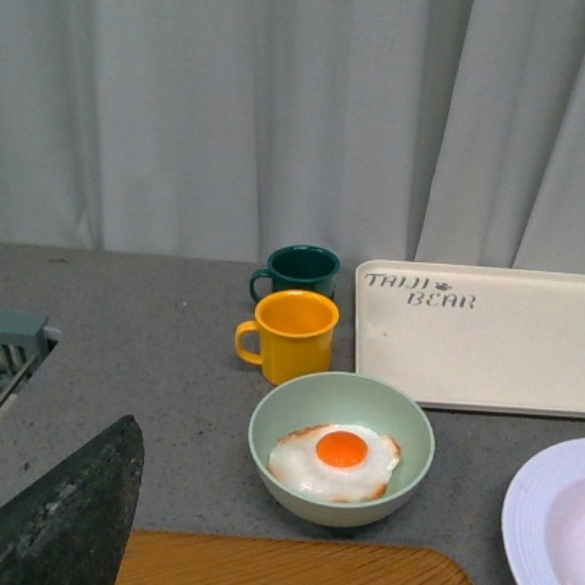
1. Looking at the wrist camera feed, what's the up/down separation between the plate at pixel <542, 526> and the gripper's pointing line, in mm? No need to be exact. Answer in a sentence.
The TCP, moving up or down in the tool frame to center on the plate at pixel <542, 526>, needs to go 245mm down.
2. What lateral offset do the fingertips have to make up to be aligned with the plate at pixel <542, 526>, in mm? No need to be exact. Answer in a sentence.
The lateral shift required before the jaws line up with the plate at pixel <542, 526> is 140mm right.
3. Forward distance along the gripper's axis, fingertips to the plate at pixel <542, 526>, in mm? No need to be exact. Answer in a sentence.
The approach depth from the fingertips to the plate at pixel <542, 526> is about 195mm.
